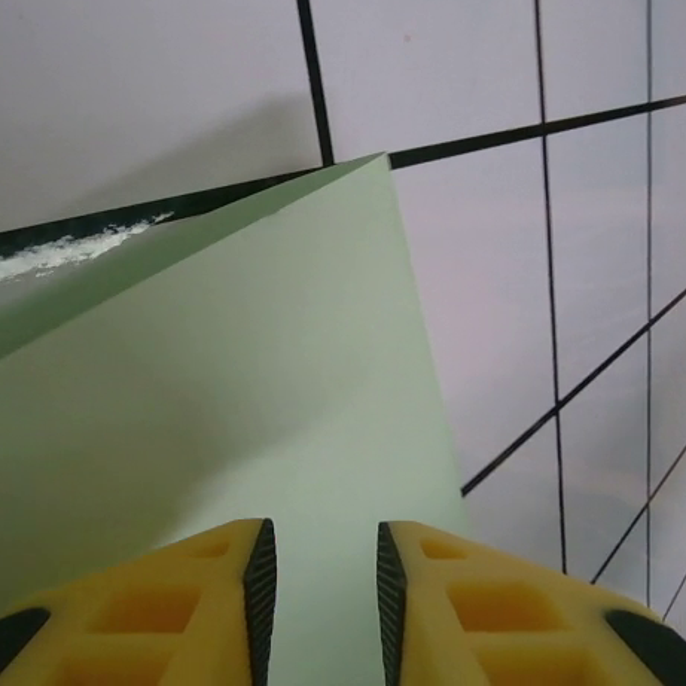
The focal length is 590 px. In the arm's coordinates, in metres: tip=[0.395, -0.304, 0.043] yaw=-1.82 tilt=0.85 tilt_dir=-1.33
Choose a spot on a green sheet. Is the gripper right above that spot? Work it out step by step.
Green sheet: at (229, 369)
Where the gripper would land: (231, 503)
Error right in the image ≈ -0.001 m
Error up in the image ≈ 0.025 m
Image right, in the arm's axes = (cos(yaw), sin(yaw)) = (cos(-1.82), sin(-1.82)) = (-0.247, -0.969)
Image up, in the arm's axes = (-sin(yaw), cos(yaw)) = (0.969, -0.247)
Move = error right × image right + error up × image up = -0.001 × (-0.247, -0.969) + 0.025 × (0.969, -0.247) = (0.024, -0.005) m
New position = tip + move = (0.395, -0.304) + (0.024, -0.005) = (0.419, -0.309) m
Distance to move = √(0.024² + (-0.005)²) = 0.025 m
Lined up (within 0.02 m)? 0.025 ≥ 0.02, so no
